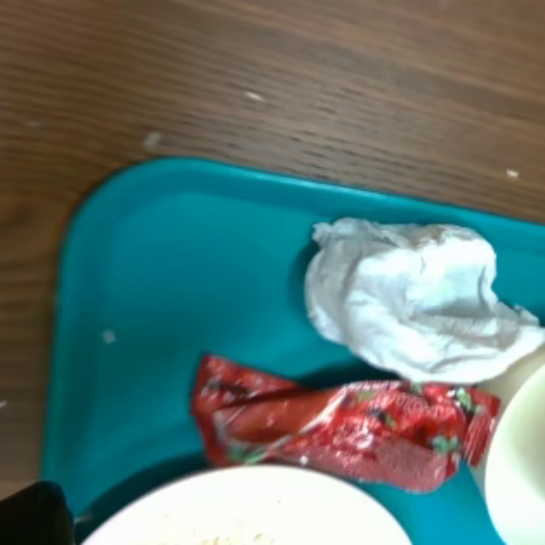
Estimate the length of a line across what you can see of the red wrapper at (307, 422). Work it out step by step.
Actual size ≈ 13.3 cm
Edges: (191, 409), (489, 444)
Size in the image = sqrt((489 - 191)^2 + (444 - 409)^2) = 300 px
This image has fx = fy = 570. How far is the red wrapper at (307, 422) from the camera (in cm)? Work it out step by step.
Depth = focal length * actual size / size in the image = 570 * 13.3 / 300 = 25.3 cm
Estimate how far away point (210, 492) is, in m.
0.264
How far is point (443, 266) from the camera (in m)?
0.237
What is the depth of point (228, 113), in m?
0.240
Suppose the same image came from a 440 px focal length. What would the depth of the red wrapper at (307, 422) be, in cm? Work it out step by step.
Depth = focal length * actual size / size in the image = 440 * 13.3 / 300 = 19.5 cm
